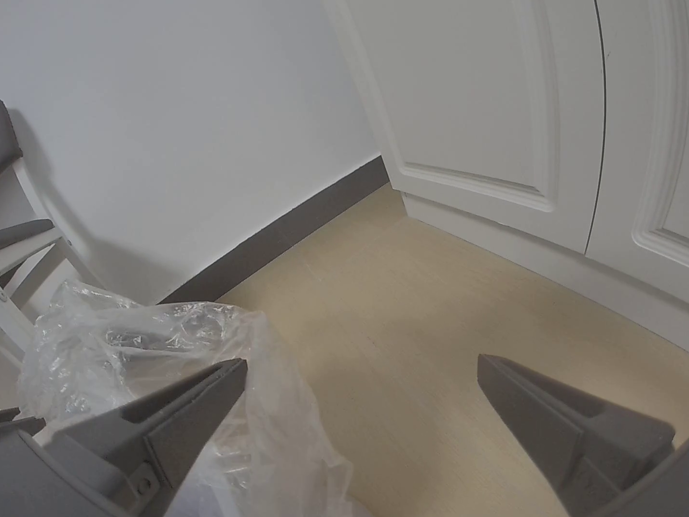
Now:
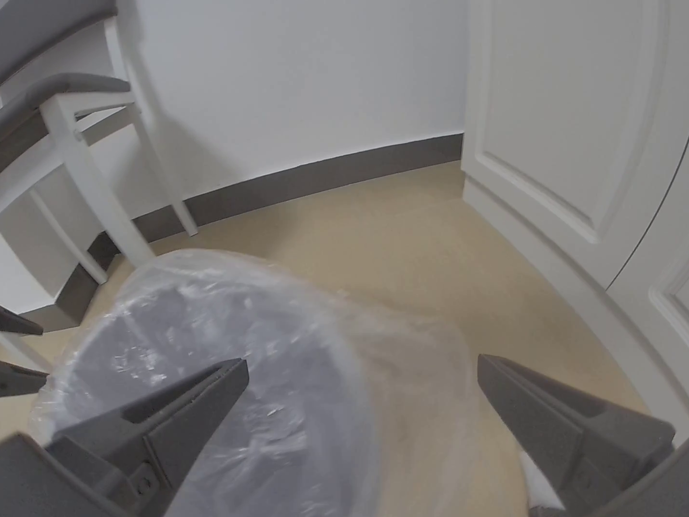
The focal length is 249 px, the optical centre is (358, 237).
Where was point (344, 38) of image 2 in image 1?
[237, 106]
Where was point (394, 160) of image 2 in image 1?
[331, 204]
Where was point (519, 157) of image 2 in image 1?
[438, 156]
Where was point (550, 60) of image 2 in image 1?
[425, 45]
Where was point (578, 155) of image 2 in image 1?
[493, 128]
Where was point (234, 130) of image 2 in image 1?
[164, 232]
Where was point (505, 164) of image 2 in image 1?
[430, 168]
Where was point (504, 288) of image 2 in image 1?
[479, 293]
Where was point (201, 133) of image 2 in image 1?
[134, 245]
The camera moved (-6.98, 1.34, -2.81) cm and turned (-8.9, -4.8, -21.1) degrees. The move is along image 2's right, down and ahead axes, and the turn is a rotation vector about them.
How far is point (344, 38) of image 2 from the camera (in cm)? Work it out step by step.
Match in image 1: (237, 106)
Lens distortion: too large to triangulate
Depth ≈ 49.4 cm
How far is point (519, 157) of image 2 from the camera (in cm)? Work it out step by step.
Match in image 1: (438, 156)
Lens distortion: too large to triangulate
Depth ≈ 37.4 cm
